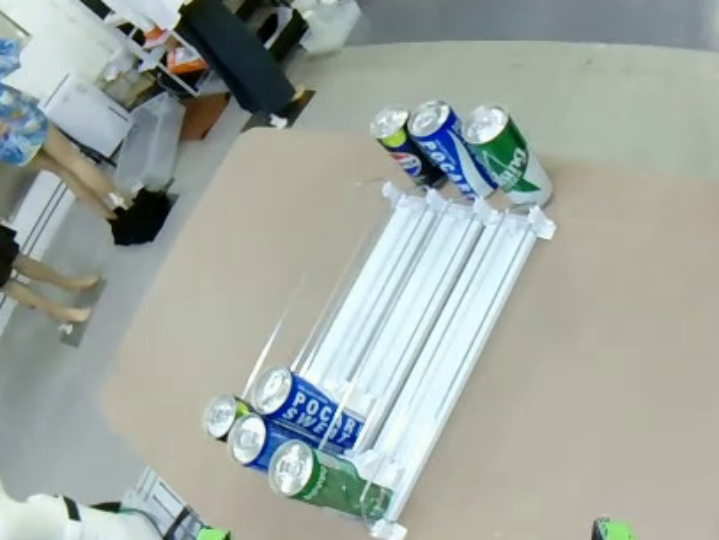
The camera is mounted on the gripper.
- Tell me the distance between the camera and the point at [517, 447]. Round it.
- Approximately 2 ft
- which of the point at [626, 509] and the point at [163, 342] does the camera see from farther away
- The point at [163, 342]
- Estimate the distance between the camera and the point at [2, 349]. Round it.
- Approximately 13 ft
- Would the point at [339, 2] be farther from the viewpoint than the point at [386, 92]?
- Yes
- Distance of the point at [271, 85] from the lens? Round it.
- Approximately 9 ft
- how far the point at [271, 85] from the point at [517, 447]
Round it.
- Approximately 8 ft
